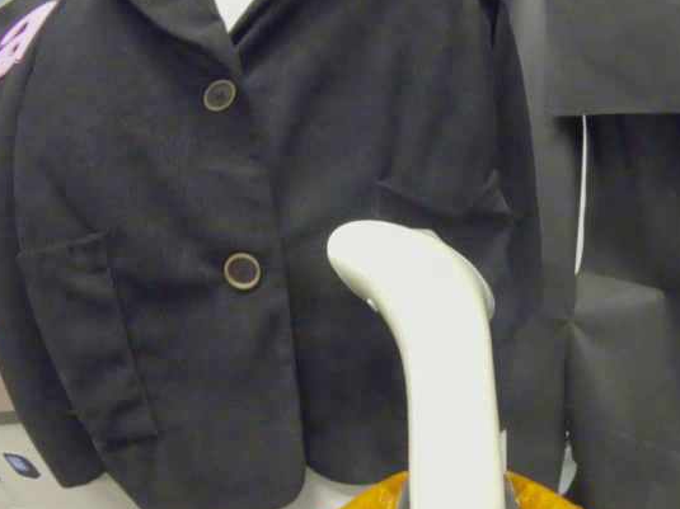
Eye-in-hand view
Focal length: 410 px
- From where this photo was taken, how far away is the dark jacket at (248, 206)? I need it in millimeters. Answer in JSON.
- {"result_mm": 236}
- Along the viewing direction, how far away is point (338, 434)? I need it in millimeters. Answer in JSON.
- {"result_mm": 265}
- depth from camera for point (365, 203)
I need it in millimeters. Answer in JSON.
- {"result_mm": 249}
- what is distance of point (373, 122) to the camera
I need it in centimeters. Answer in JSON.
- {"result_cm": 24.7}
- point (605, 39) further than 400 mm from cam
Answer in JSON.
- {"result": true}
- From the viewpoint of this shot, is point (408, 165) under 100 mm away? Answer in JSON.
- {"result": false}
